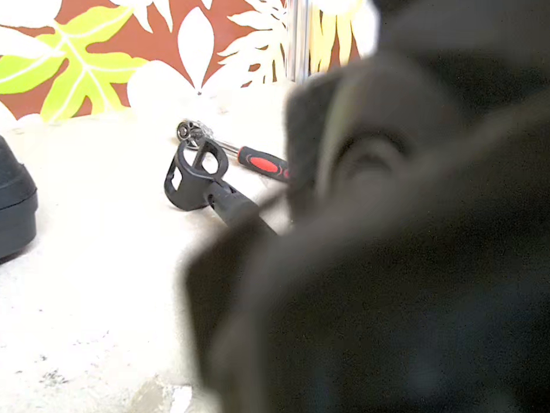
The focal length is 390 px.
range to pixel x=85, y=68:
56 cm
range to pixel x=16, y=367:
22 cm
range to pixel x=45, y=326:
24 cm
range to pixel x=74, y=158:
43 cm
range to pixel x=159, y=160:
43 cm
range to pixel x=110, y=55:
58 cm
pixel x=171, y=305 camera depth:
25 cm
